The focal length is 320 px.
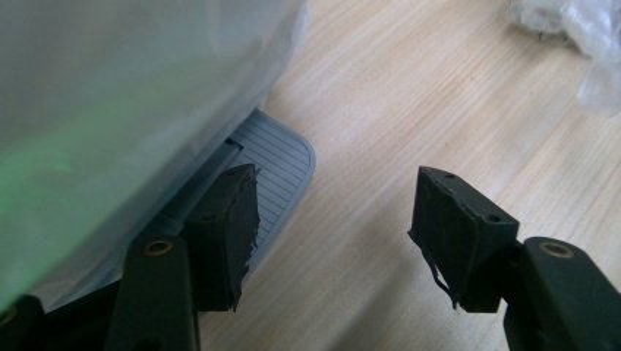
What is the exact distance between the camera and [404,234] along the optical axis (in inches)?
4.65

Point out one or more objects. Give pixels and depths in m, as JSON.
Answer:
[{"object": "grey ribbed foot pedal", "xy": [274, 157], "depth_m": 0.127}]

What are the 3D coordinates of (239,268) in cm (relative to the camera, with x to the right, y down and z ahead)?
(-1.7, 2.3, 7.8)

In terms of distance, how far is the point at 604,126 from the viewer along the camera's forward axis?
5.57 inches

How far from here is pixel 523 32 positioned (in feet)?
0.568

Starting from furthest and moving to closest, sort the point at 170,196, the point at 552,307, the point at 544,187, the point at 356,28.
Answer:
the point at 356,28 → the point at 544,187 → the point at 170,196 → the point at 552,307

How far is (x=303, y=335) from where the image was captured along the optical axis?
102 millimetres

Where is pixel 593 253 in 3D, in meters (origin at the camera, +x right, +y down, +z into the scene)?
(0.103, 0.029, 0.113)

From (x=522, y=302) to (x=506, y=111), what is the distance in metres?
0.111

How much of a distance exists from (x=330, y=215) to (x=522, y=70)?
0.126 meters

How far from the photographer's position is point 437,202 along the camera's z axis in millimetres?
82

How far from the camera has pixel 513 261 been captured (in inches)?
2.64

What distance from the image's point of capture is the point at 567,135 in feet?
0.457

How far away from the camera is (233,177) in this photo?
0.290 feet

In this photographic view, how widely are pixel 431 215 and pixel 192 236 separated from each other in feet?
0.199

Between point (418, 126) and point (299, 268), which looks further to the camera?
point (418, 126)

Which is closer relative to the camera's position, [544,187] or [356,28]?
[544,187]

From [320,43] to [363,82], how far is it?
0.036m
